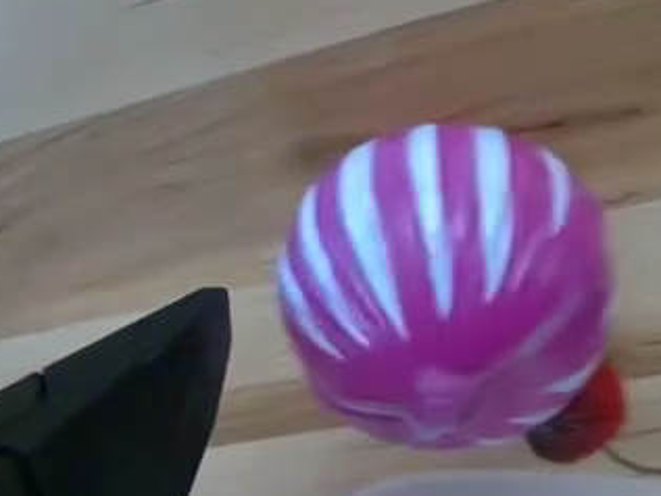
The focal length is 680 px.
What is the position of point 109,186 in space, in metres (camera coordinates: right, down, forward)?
(-0.043, -0.012, 0.137)

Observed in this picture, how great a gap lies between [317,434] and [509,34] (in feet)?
0.35

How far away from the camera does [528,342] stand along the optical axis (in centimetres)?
8.8

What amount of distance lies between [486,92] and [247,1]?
0.04 meters

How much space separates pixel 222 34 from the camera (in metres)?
0.12

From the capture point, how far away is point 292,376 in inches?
6.25

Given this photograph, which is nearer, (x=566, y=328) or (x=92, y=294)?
(x=566, y=328)

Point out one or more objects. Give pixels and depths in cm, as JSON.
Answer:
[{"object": "small cherry", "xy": [582, 419], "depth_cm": 12.8}]

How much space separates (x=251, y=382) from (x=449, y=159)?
89 millimetres

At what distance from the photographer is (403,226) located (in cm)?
8.9

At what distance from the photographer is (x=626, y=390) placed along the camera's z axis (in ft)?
0.47

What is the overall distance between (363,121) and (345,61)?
0.038 feet

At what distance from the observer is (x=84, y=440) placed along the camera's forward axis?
0.07 m

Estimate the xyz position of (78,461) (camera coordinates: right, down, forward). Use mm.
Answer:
(-24, 20, 68)

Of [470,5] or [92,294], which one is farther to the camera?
[92,294]

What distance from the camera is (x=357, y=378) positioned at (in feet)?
0.31

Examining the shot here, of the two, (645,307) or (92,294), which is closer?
(645,307)

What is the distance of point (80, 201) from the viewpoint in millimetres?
141
